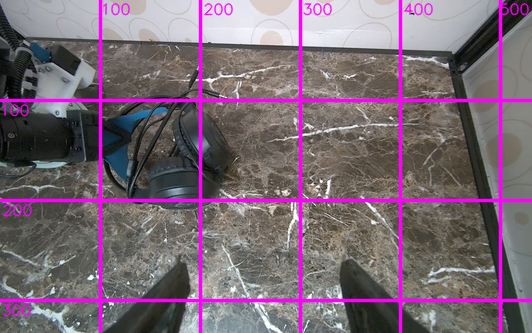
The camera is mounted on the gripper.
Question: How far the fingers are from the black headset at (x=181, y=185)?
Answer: 18.5 cm

